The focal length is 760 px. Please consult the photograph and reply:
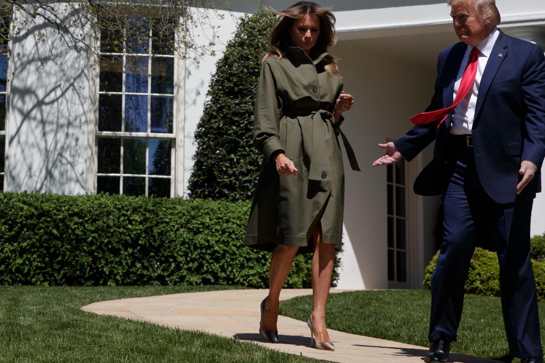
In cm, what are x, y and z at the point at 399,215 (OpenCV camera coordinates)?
(224, 60, 1342)

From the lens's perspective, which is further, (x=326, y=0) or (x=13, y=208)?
(x=326, y=0)

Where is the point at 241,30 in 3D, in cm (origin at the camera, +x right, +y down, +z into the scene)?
(-47, -226, 1142)

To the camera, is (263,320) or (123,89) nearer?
(263,320)

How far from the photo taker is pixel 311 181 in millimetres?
4157

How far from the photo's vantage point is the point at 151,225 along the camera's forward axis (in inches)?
382

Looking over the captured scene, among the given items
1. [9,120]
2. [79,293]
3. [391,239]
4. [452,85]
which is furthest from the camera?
[391,239]

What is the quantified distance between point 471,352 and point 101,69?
802 centimetres

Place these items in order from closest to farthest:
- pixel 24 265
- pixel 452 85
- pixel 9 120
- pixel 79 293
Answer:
pixel 452 85 → pixel 79 293 → pixel 24 265 → pixel 9 120

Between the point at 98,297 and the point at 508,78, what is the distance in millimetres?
4582

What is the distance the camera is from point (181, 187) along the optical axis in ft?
37.0

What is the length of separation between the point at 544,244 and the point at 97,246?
19.2 feet

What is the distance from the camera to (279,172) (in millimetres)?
3965

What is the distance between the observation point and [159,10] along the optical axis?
404 inches

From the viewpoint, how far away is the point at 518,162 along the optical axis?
12.5 ft

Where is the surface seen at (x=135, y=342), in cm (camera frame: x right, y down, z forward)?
(-70, 82, 387)

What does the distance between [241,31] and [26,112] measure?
11.0 ft

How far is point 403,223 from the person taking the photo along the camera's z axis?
13.5 metres

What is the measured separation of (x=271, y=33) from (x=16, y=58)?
25.1 feet

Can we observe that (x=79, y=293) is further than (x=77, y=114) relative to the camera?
No

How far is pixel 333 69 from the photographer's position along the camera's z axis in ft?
14.6

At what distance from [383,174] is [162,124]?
3.88 metres

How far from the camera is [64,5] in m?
11.1
